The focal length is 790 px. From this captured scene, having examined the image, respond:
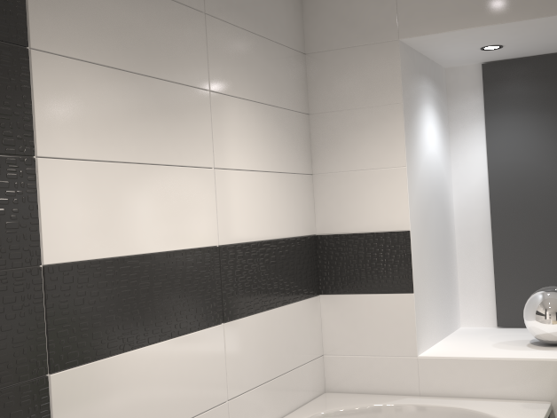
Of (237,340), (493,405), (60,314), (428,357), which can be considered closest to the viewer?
(60,314)

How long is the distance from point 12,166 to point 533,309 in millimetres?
2392

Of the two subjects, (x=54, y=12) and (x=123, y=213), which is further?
(x=123, y=213)

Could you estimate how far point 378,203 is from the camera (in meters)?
3.51

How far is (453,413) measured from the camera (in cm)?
321

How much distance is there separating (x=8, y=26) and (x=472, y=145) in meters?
2.77

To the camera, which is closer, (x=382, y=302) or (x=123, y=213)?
(x=123, y=213)

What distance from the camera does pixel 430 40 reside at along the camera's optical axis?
3.51 metres

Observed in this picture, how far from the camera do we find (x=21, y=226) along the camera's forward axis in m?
1.98

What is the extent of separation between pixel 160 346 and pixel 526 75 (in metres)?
2.51

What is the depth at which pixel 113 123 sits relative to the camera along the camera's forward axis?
2.33m

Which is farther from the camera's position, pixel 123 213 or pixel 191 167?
pixel 191 167

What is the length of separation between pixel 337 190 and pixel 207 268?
103 centimetres

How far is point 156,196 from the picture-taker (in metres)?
2.51

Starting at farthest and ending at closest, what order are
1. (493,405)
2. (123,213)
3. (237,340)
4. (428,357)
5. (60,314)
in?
1. (428,357)
2. (493,405)
3. (237,340)
4. (123,213)
5. (60,314)

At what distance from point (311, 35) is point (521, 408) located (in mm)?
1873

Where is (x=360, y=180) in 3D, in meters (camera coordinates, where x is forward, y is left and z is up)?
(3.55, -0.37, 0.13)

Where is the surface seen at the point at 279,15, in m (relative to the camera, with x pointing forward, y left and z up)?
(3.43, -0.01, 0.84)

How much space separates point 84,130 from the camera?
2216 millimetres

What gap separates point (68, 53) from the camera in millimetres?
2175

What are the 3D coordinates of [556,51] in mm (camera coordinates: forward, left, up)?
(3912, -1393, 791)

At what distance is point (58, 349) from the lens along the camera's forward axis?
2069 mm

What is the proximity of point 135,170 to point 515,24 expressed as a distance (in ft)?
5.91
